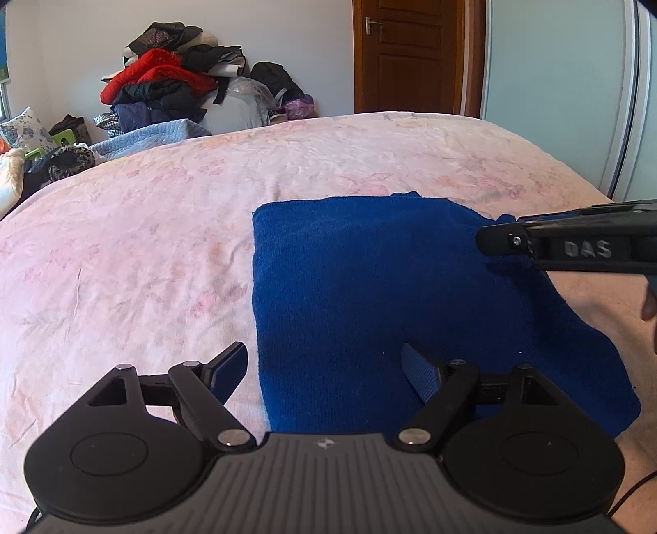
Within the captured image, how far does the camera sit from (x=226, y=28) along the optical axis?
5.004ft

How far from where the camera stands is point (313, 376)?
0.138 m

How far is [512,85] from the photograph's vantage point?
836 millimetres

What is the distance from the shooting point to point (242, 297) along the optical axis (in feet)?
0.732

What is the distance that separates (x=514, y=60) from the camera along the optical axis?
2.528 feet

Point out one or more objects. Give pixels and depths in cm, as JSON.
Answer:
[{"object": "brown wooden door", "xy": [407, 54], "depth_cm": 175.1}, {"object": "wide bed", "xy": [144, 230], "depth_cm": 30.5}, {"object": "blue garment", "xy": [370, 296], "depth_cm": 16.5}]

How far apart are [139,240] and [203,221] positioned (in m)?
0.076

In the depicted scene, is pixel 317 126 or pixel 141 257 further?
pixel 317 126

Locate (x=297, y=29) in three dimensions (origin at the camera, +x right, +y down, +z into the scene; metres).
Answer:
(-0.178, -1.641, 1.608)

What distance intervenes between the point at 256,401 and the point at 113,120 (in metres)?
1.727

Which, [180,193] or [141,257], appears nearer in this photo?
[141,257]

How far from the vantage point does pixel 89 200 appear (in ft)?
1.290

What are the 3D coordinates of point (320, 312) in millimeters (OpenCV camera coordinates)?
(-2, 22, 161)

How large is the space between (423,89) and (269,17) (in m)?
1.248

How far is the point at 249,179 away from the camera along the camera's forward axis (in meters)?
0.383

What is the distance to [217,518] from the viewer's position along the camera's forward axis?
0.036 m

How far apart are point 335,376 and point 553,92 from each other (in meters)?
1.090

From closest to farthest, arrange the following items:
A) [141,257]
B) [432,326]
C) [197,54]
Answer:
[432,326], [141,257], [197,54]
